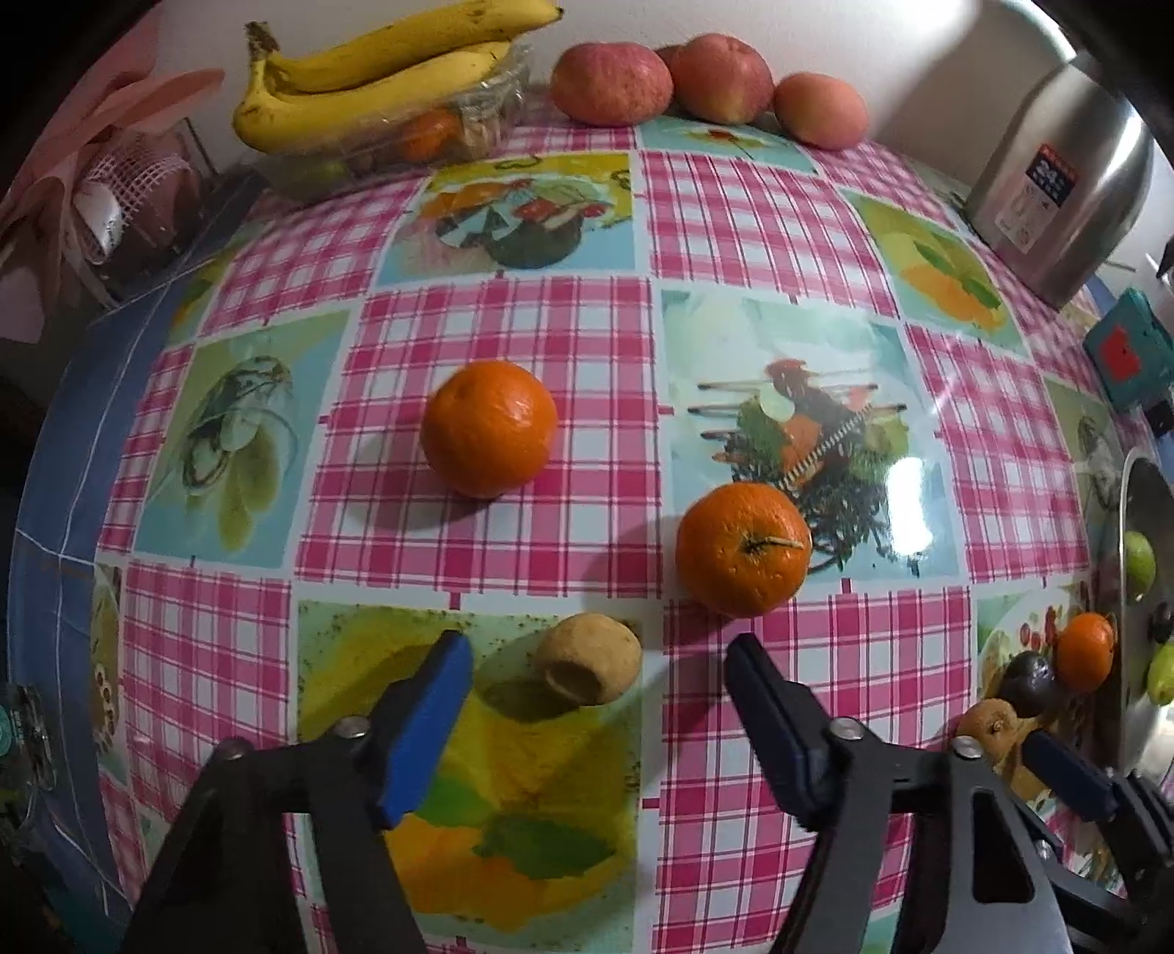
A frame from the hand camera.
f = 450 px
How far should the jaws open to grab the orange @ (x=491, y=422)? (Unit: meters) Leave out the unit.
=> 0.038
